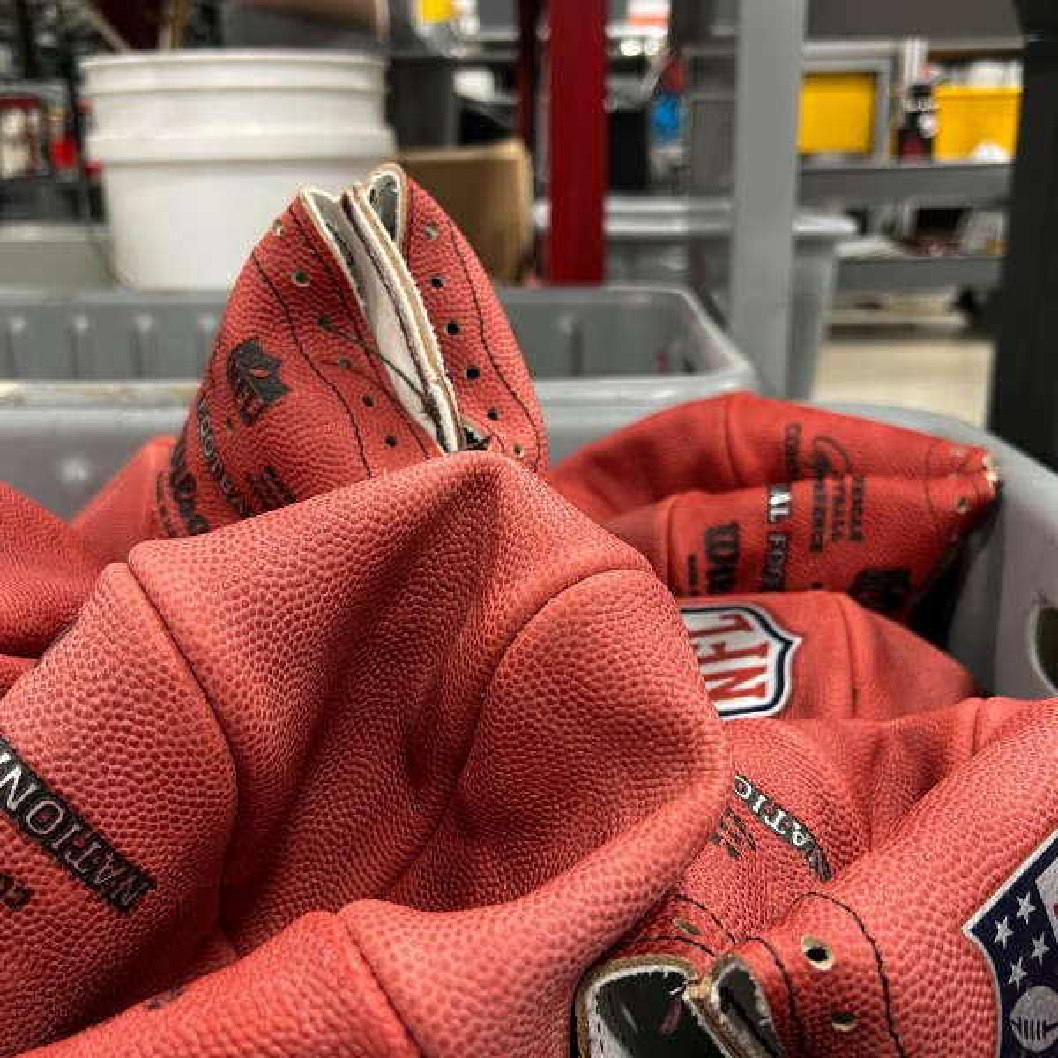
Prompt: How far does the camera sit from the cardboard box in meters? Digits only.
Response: 2.06

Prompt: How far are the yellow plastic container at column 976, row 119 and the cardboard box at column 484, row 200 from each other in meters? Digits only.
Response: 2.45

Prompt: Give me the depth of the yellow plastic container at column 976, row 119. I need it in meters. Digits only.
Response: 4.12

